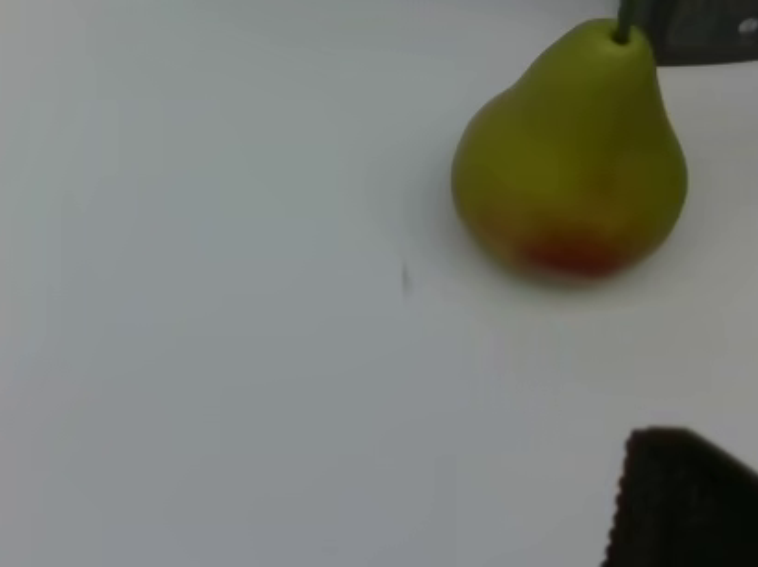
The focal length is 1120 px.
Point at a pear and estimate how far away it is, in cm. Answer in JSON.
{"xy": [572, 174], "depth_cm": 32.9}
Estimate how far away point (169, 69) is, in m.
0.433
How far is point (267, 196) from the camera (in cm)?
39.3
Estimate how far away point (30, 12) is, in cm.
45.5
